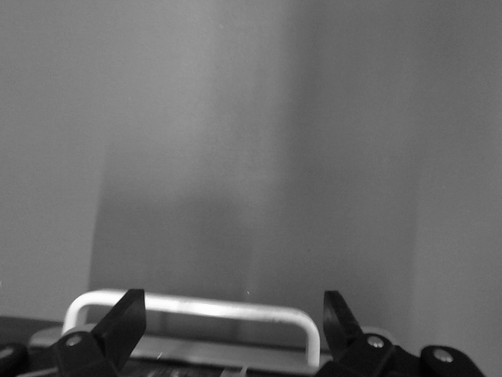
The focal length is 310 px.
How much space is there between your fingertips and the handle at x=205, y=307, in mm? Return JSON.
{"answer_mm": 55}
